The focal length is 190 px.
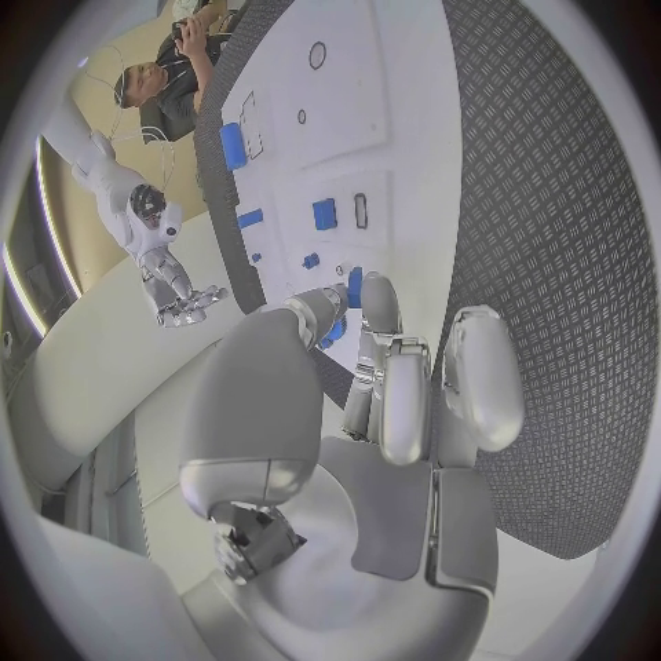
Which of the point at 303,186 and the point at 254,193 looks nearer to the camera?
the point at 303,186

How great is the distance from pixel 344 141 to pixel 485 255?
130 millimetres

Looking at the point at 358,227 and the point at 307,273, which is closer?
the point at 358,227

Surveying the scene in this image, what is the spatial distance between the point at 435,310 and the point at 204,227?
166.6cm

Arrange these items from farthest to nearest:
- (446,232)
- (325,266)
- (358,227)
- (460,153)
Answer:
(325,266)
(358,227)
(446,232)
(460,153)

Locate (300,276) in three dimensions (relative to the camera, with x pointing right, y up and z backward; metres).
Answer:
(-0.046, 0.065, -0.259)

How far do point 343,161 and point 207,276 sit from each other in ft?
4.973

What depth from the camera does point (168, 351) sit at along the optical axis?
948 millimetres

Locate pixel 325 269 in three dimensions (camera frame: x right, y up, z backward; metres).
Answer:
(-0.009, 0.060, -0.216)

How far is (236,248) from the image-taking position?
45.4cm

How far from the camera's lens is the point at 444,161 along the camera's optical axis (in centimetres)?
9.0

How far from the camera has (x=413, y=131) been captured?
0.301ft

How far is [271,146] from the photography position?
18.2 cm

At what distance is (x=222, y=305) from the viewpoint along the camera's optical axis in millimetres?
1191

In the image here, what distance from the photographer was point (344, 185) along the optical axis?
145 millimetres

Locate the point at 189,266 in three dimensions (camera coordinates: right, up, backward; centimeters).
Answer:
(-111.0, 41.0, -115.9)

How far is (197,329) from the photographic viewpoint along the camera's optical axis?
1084 mm

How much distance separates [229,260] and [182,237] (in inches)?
42.08

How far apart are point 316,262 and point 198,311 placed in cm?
18.7

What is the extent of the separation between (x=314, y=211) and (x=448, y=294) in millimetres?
128

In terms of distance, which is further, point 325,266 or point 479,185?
point 325,266

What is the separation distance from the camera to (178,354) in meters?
1.012

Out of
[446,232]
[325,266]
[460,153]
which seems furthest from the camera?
[325,266]
